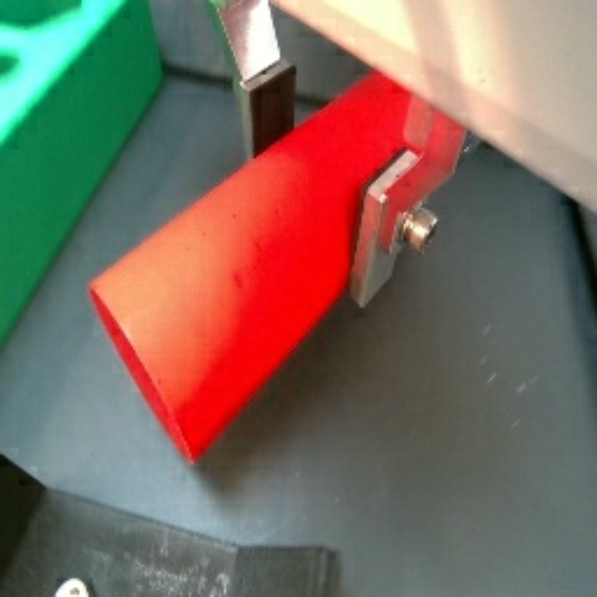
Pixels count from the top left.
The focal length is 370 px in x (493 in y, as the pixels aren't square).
Q1. Estimate how far from the lens pixel column 343, row 136 is. Report lengths in centimetres. Answer in a sentence.
A1. Pixel column 343, row 136 sits 13.7 centimeters from the camera.

Q2. how far is it pixel column 318, row 353 to pixel column 584, row 260
Report lengths in centimetres. Answer in a sentence.
A2. The estimated distance from pixel column 584, row 260 to pixel column 318, row 353 is 15.3 centimeters.

Q3. Pixel column 586, row 341 and pixel column 432, row 549: which is further from the camera? Answer in a sentence.
A3. Between pixel column 586, row 341 and pixel column 432, row 549, the greater distance from the camera belongs to pixel column 586, row 341.

Q4. Camera-to-pixel column 584, row 260 range, in centimetres? Answer in a sentence.
A4. The camera depth at pixel column 584, row 260 is 19.5 centimeters.

